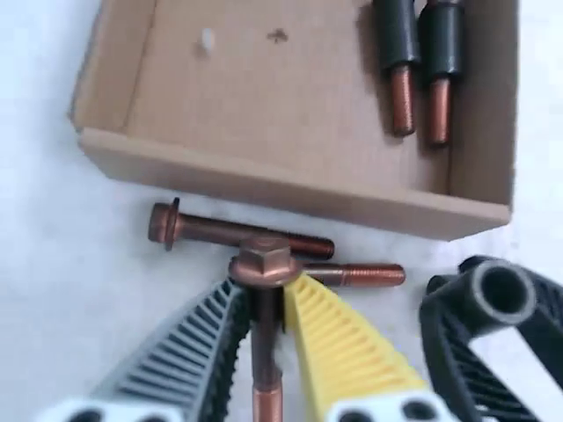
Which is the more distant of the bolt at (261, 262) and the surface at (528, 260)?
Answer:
The surface at (528, 260)
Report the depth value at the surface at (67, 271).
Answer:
15.6cm
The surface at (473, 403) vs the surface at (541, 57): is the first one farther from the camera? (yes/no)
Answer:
No
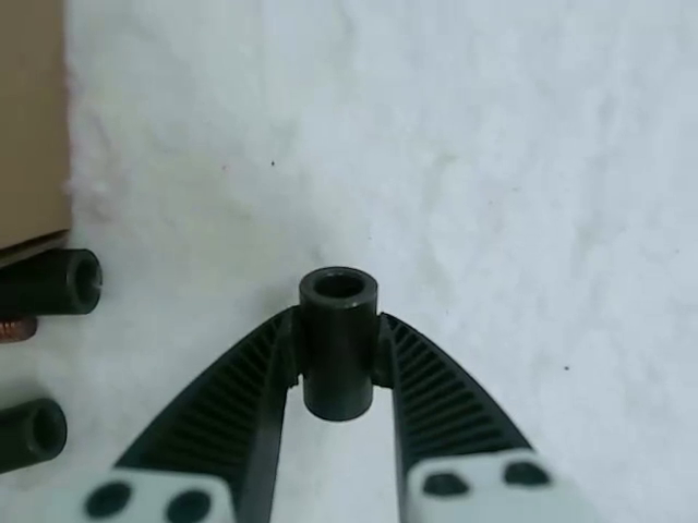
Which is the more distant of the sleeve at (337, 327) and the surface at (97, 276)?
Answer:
The surface at (97, 276)
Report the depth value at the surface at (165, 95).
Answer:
13.3cm
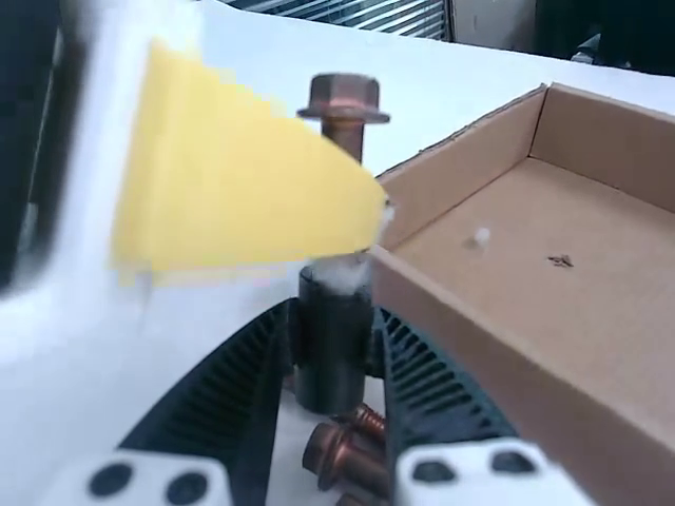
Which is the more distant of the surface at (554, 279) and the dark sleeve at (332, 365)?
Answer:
The surface at (554, 279)
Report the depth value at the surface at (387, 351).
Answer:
10.5cm
